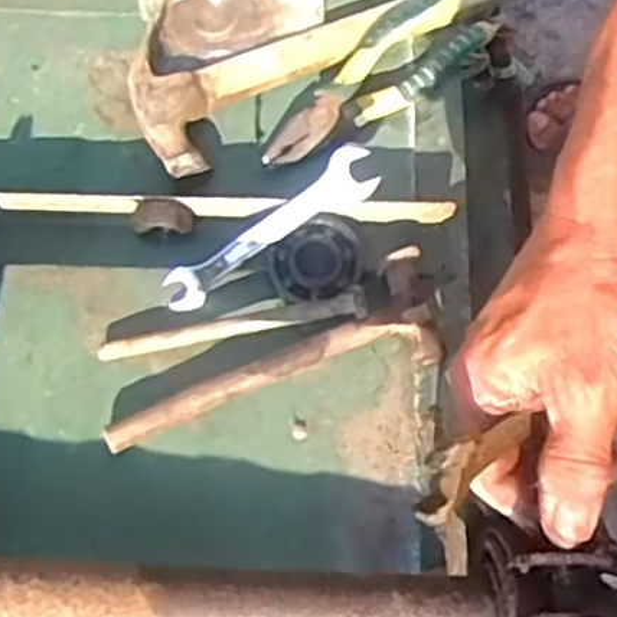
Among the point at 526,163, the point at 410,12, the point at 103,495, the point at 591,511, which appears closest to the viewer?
the point at 591,511

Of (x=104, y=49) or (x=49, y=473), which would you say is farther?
(x=104, y=49)

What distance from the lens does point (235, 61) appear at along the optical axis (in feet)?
1.987

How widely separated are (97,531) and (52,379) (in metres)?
0.099

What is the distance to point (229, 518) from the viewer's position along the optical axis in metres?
0.508

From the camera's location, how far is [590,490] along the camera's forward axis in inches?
12.58

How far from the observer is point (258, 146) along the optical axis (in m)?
0.603

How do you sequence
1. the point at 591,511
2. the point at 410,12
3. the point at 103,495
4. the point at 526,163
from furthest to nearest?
the point at 526,163 > the point at 410,12 > the point at 103,495 > the point at 591,511

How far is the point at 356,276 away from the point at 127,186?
0.172 m

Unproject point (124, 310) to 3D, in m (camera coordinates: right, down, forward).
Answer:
(-0.117, 0.001, 0.555)

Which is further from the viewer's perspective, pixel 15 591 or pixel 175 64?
pixel 175 64

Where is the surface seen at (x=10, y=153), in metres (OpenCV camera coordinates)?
(-0.205, -0.107, 0.596)

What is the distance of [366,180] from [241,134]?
113mm

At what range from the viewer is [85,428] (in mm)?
526

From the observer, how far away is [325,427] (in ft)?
1.724

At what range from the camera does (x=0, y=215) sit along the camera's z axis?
0.562 meters

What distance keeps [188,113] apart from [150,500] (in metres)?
0.257

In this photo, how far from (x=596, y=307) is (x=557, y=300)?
14 mm

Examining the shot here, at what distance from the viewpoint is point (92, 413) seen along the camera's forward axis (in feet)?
1.744

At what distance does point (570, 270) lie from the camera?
31.7cm

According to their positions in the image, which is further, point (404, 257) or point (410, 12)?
point (410, 12)

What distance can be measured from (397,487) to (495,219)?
1.440 feet

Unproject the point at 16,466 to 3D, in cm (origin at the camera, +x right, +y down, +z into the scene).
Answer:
(-16.9, 9.1, 51.4)
